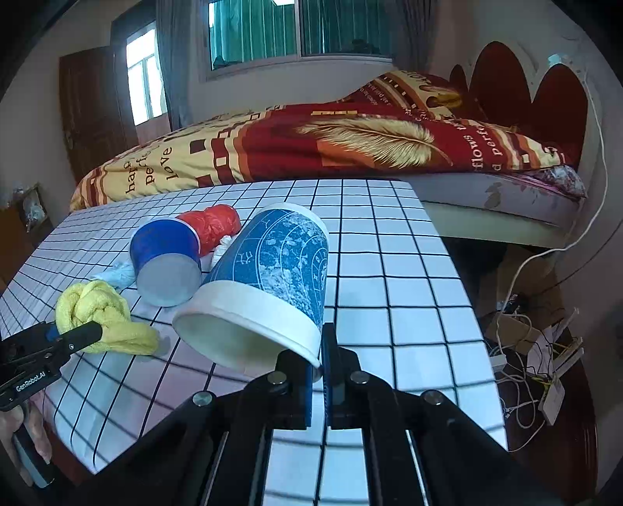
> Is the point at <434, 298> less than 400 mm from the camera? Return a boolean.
True
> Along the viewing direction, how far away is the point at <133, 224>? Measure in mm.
387 mm.
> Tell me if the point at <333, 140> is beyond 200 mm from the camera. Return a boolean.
True
